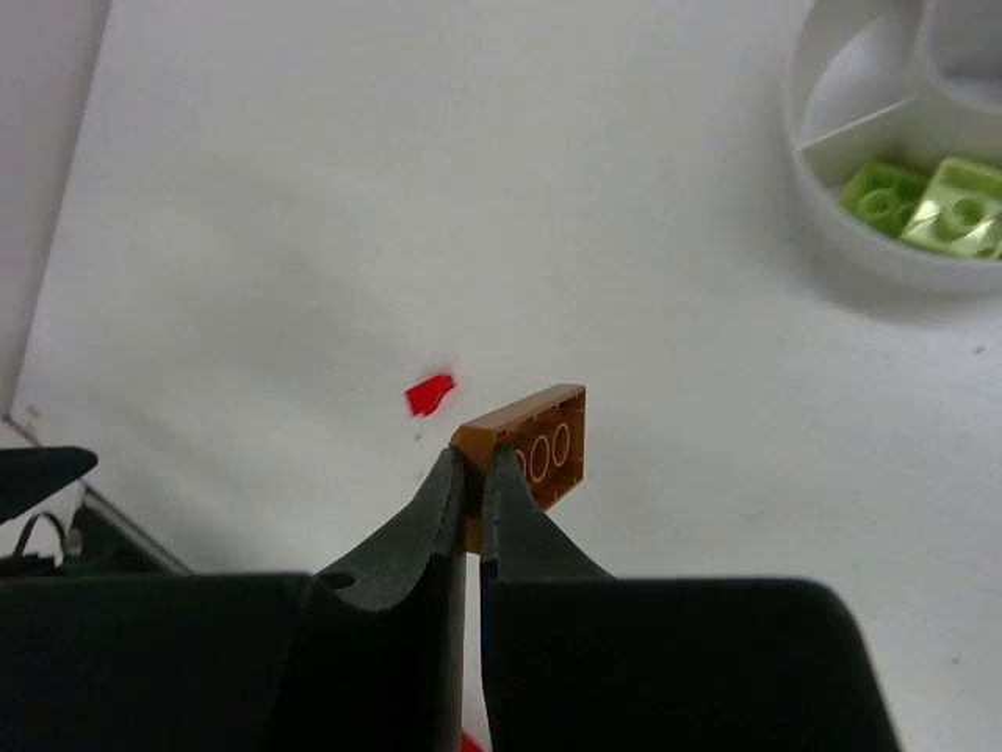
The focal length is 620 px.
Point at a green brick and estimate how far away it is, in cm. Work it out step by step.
Pixel: (955, 223)
Endpoints: (949, 254), (972, 163)
Size in pixels = sqrt((972 - 949)^2 + (254 - 163)^2) = 94 px
Physical size: about 3.3 cm
Distance from the camera = focal length * physical size / size in pixels = 620 * 3.3 / 94 = 21.8 cm
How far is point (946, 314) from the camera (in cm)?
29.7
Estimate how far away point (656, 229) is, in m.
0.364
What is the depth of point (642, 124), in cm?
37.0
